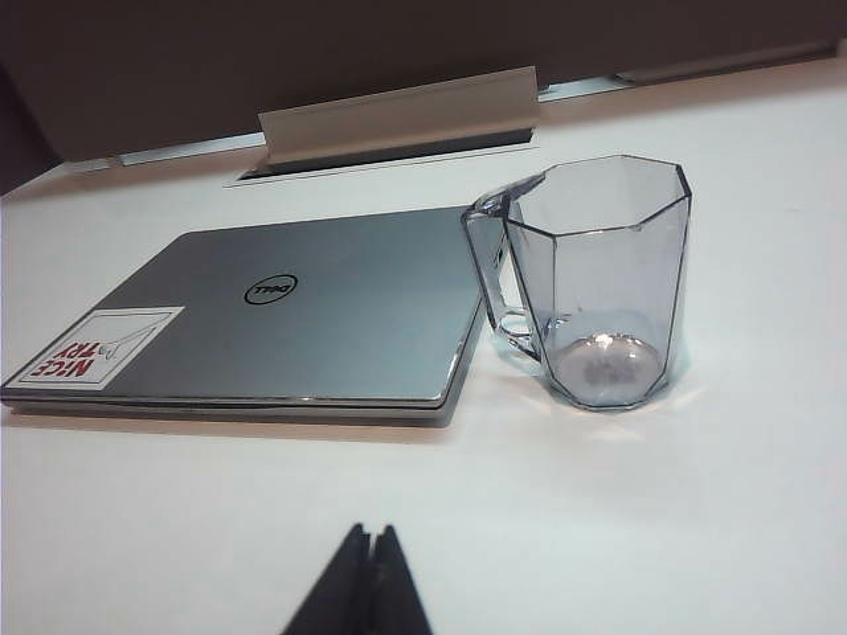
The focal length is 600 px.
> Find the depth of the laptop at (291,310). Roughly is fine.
41 cm, roughly.
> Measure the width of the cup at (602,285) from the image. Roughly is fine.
My estimate is 10 cm.
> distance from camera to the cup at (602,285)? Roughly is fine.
Its depth is about 25 cm.
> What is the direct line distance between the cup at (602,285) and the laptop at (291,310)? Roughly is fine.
Roughly 23 cm in a straight line.
